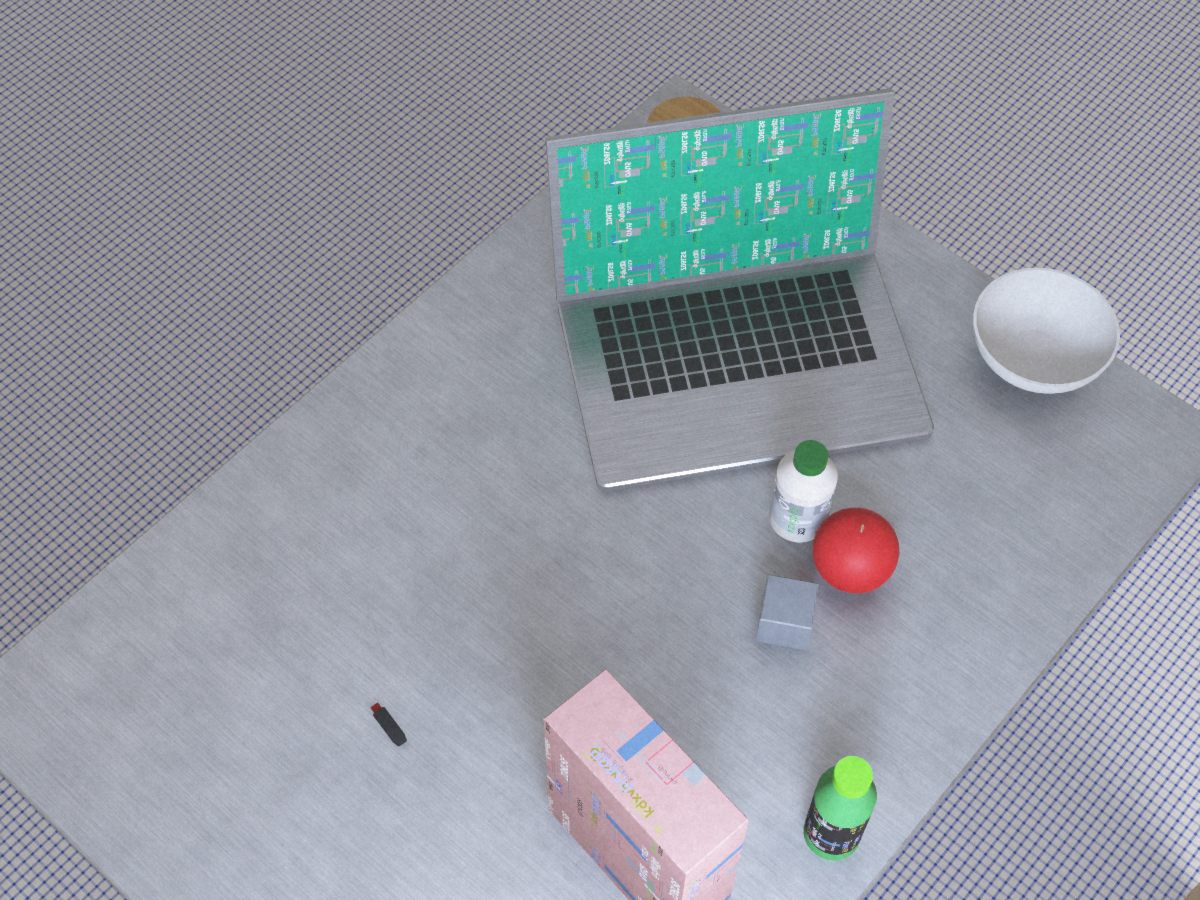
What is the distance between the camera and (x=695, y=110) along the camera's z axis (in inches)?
68.61

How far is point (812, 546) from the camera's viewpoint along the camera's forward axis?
1559mm

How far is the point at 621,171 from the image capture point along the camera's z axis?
161.6 cm

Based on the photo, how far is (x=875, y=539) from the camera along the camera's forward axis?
1.521 m

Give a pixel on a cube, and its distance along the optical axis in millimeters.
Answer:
(787, 612), 1510 millimeters

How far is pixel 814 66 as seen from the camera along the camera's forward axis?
317.4cm

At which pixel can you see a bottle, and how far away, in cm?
(840,809), 135.3 cm

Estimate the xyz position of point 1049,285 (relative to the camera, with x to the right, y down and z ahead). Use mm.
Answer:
(448, -164, 1713)

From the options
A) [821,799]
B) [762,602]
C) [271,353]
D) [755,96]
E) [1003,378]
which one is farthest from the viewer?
[755,96]

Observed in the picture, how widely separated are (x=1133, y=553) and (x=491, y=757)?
24.48 inches

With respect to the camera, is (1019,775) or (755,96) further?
(755,96)

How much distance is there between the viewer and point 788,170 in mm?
1654

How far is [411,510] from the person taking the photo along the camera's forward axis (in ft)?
5.294

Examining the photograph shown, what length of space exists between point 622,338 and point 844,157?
10.91 inches

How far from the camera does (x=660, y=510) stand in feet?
5.299

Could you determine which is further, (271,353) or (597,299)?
(271,353)

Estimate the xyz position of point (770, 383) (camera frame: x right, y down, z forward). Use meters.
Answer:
(0.166, -0.065, 1.676)

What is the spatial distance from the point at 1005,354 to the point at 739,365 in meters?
0.266

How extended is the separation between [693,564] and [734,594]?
48 millimetres
